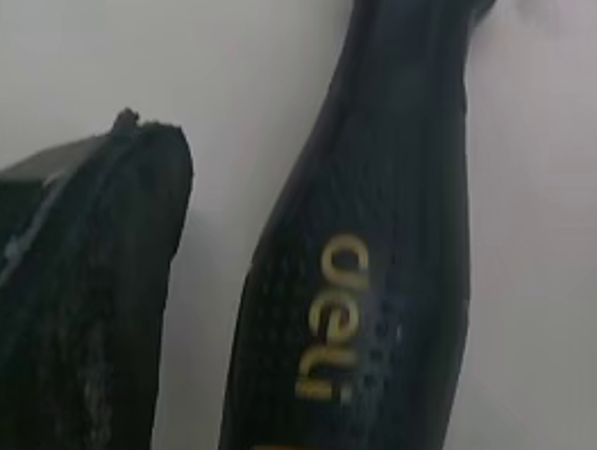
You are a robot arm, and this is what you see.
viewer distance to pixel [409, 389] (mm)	81
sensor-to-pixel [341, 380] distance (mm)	80
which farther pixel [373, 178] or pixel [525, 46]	pixel [525, 46]
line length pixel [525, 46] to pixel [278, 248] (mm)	49
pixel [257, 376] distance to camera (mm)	82
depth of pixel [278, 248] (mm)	86
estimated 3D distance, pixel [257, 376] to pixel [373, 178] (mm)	21
